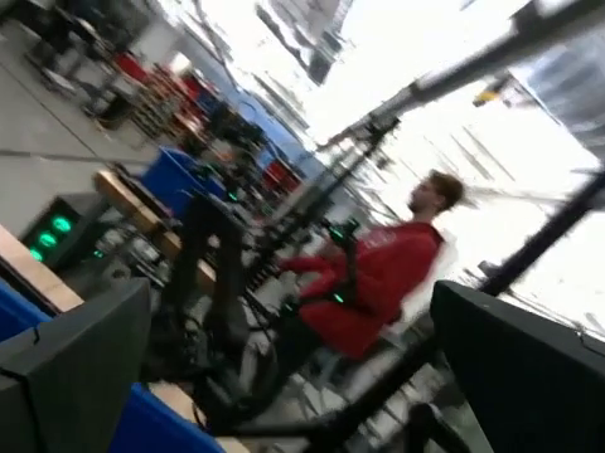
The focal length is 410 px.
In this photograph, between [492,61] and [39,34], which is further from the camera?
[39,34]

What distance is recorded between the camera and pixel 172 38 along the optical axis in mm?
5399

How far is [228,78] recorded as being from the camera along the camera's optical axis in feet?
17.866

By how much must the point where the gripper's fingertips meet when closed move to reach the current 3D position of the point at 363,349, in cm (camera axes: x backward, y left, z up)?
(-192.7, -29.5, -58.4)

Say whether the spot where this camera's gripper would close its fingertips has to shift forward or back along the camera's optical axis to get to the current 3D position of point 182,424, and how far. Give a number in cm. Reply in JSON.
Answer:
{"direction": "forward", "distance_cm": 34.5}

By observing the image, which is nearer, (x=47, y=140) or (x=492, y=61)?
(x=492, y=61)

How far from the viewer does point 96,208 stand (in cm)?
188.0

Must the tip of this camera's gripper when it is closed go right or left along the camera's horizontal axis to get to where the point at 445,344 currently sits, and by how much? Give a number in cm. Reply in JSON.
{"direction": "right", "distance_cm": 3.6}

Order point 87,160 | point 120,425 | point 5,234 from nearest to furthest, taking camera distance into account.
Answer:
point 120,425 → point 5,234 → point 87,160

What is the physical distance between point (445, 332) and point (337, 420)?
71.0 centimetres

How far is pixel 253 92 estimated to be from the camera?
534.4 cm

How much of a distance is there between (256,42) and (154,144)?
6.502 ft

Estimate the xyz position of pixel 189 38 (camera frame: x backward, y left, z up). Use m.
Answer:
(-5.408, 1.532, 2.554)

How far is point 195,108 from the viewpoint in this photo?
5517 millimetres

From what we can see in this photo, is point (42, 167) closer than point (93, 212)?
No

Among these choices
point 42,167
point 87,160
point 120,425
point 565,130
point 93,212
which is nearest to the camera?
point 120,425

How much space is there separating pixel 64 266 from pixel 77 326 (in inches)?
92.64

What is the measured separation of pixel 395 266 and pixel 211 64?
4.506m

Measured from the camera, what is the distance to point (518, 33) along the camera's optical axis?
1.945 metres

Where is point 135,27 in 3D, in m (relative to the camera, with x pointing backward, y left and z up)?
(-5.328, 2.262, 2.708)

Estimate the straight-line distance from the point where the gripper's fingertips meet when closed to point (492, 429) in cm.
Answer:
5.0

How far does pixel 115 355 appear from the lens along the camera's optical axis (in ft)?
0.264

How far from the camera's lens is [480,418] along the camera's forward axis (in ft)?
0.301

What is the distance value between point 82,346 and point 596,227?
13.363ft

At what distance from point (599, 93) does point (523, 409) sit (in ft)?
8.884

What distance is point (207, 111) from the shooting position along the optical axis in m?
5.524

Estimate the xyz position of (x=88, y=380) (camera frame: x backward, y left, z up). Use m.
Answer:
(-0.071, 0.039, -0.028)
